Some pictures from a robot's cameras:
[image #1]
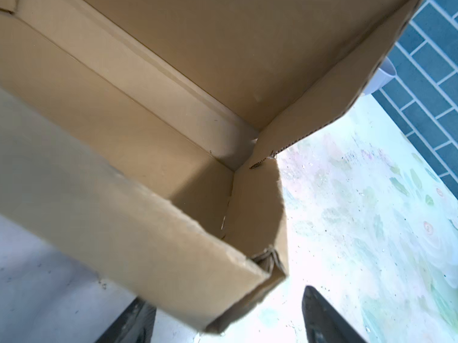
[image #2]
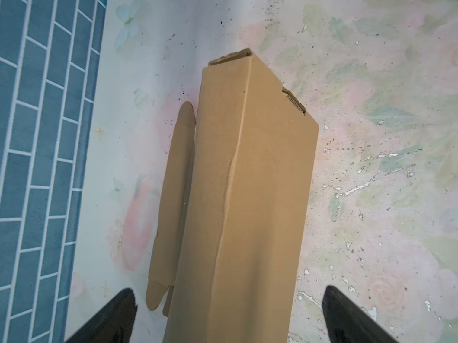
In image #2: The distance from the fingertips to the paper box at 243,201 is 7.5 cm.
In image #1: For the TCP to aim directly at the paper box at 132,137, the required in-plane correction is 7.5 cm to the left and 4.1 cm up.
